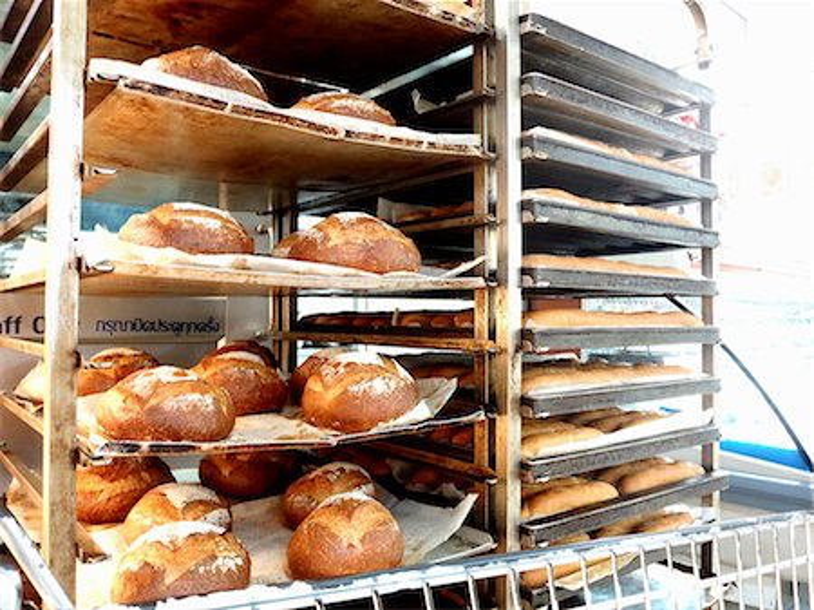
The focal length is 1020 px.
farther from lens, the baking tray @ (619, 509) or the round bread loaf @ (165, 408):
The baking tray.
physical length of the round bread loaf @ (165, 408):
0.17m.
